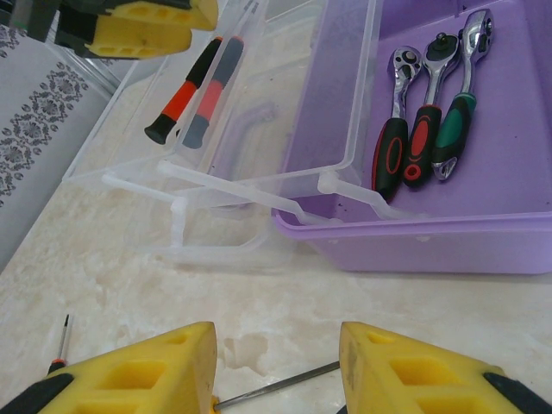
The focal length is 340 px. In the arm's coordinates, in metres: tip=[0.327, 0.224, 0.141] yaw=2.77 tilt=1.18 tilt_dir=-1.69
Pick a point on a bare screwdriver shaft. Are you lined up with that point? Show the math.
Bare screwdriver shaft: at (286, 383)
Where the gripper would land if it went straight down: (399, 401)
Gap right in the image ≈ -0.068 m
Gap up in the image ≈ 0.015 m
Image right, in the arm's axes = (cos(yaw), sin(yaw)) = (cos(2.77), sin(2.77)) = (-0.932, 0.363)
Image up, in the arm's axes = (-sin(yaw), cos(yaw)) = (-0.363, -0.932)
Move = gap right × image right + gap up × image up = -0.068 × (-0.932, 0.363) + 0.015 × (-0.363, -0.932) = (0.058, -0.039) m
Target = tip + move = (0.327, 0.224) + (0.058, -0.039) = (0.385, 0.185) m
Distance to move = √(0.058² + (-0.039)²) = 0.070 m
Lined up (within 0.02 m)? 0.070 ≥ 0.02, so no
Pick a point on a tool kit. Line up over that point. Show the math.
Tool kit: at (440, 159)
Where the gripper would land if it went straight down: (399, 401)
Gap right in the image ≈ 0.062 m
Gap up in the image ≈ 0.132 m
Image right, in the arm's axes = (cos(yaw), sin(yaw)) = (cos(2.77), sin(2.77)) = (-0.932, 0.363)
Image up, in the arm's axes = (-sin(yaw), cos(yaw)) = (-0.363, -0.932)
Move = gap right × image right + gap up × image up = 0.062 × (-0.932, 0.363) + 0.132 × (-0.363, -0.932) = (-0.106, -0.101) m
Target = tip + move = (0.327, 0.224) + (-0.106, -0.101) = (0.221, 0.123) m
Distance to move = √((-0.106)² + (-0.101)²) = 0.146 m
Lined up before the move (within 0.02 m)? 0.146 ≥ 0.02, so no
